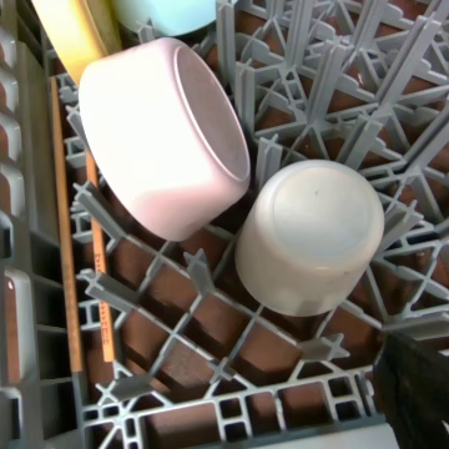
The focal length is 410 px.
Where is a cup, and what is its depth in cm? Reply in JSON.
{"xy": [312, 231], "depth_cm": 18.1}
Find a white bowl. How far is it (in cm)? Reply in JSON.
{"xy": [165, 136], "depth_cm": 19.0}
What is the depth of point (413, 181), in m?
0.278
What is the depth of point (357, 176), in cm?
18.6
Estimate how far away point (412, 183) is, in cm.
27.9
